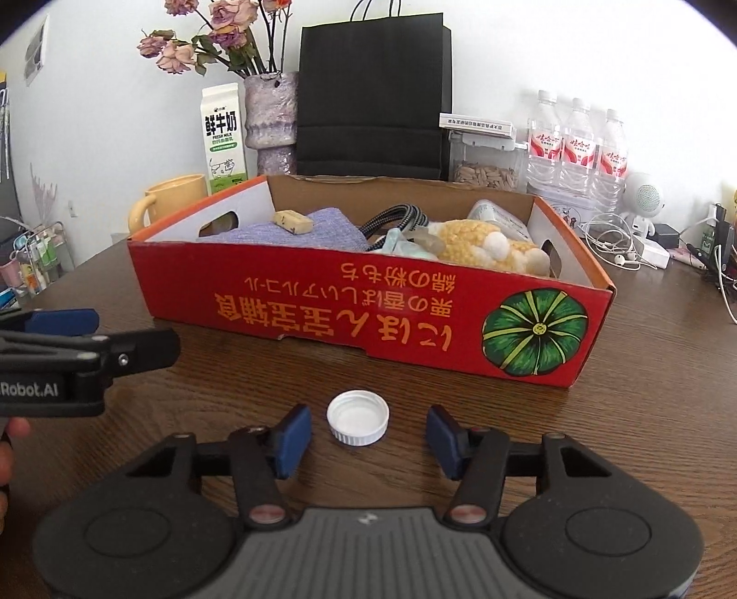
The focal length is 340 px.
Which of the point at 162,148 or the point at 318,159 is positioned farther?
the point at 162,148

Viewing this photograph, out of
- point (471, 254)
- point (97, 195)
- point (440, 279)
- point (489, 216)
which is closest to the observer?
point (440, 279)

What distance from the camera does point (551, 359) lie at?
17.6 cm

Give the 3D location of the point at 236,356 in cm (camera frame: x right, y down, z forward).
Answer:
(-8.7, 1.6, 21.2)

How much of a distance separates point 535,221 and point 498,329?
20.3 centimetres

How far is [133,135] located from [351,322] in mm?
1092

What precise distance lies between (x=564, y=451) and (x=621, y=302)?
29.5cm

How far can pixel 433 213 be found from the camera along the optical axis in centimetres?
36.3

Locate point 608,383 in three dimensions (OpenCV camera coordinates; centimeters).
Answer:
(16.2, 3.5, 19.0)

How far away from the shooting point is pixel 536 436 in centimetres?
16.0

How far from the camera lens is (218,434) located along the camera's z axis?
0.528ft

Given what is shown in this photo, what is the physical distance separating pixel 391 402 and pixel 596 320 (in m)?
0.121

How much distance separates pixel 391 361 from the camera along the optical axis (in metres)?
0.209

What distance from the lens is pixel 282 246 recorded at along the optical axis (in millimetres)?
176

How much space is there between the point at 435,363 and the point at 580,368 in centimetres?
9.0

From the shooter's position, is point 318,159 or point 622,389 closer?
point 622,389

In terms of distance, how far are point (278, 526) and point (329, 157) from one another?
22.96 inches

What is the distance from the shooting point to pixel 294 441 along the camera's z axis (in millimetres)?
105

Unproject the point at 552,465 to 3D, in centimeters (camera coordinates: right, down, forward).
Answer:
(4.4, 3.2, 7.0)

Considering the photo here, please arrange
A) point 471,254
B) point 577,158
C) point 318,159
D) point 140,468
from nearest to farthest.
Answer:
1. point 140,468
2. point 471,254
3. point 577,158
4. point 318,159

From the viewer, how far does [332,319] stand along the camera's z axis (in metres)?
0.199

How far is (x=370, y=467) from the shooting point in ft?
0.492

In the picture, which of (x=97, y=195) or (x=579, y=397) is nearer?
(x=579, y=397)
